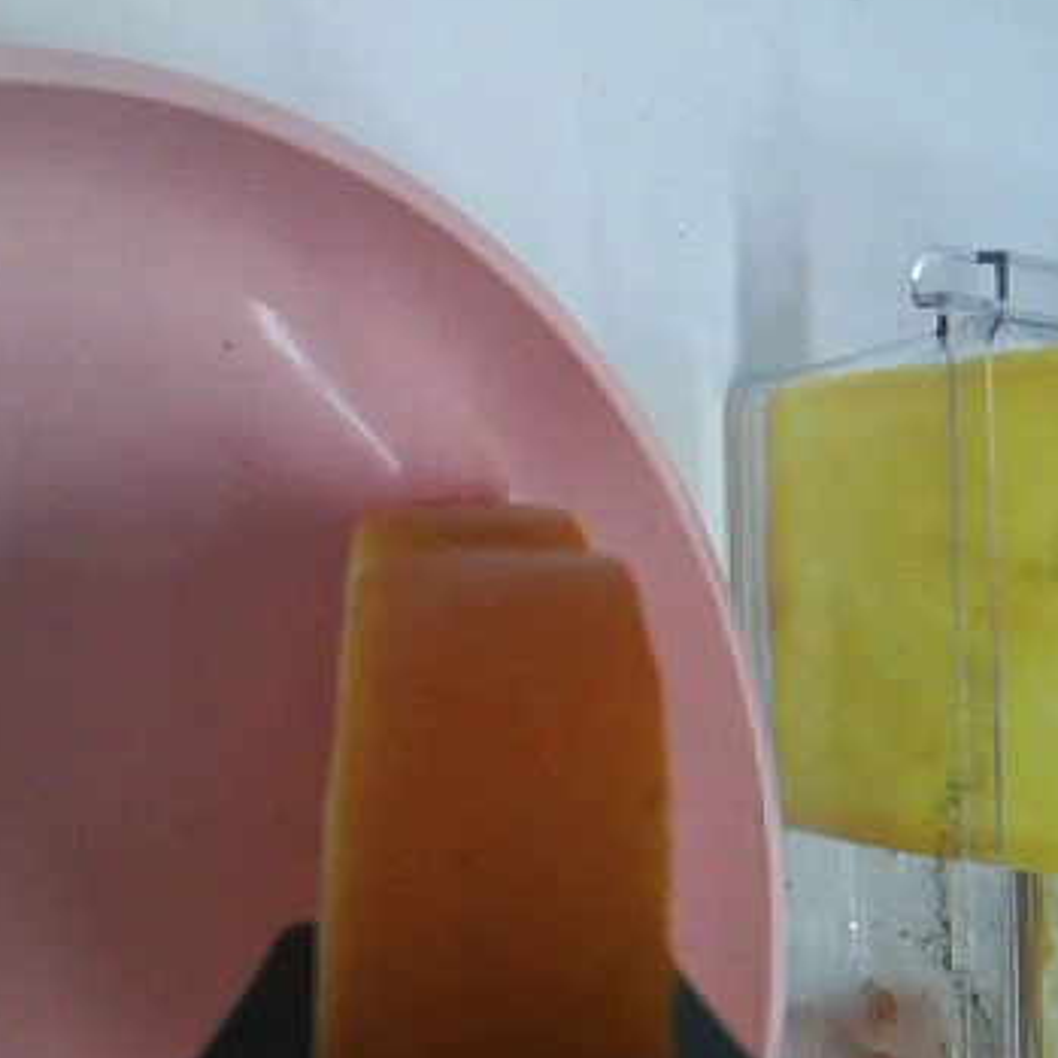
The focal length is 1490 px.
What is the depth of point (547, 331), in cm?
18.9
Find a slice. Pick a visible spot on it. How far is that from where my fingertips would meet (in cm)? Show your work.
Where the fingertips would meet: pixel (453, 1029), depth ≈ 12.1 cm
Slice: pixel (498, 974), depth ≈ 8.1 cm
Forward = object depth − fingertip depth = 8.1 − 12.1 = -4.0 cm
Right of the fingertips ≈ 0.2 cm
Down from the fingertips ≈ -1.3 cm
Distance = √(forward² + right² + down²) = √((-4.0)² + 0.2² + (-1.3)²) = 4.2 cm
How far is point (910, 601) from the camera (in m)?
0.241
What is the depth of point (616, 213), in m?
0.247
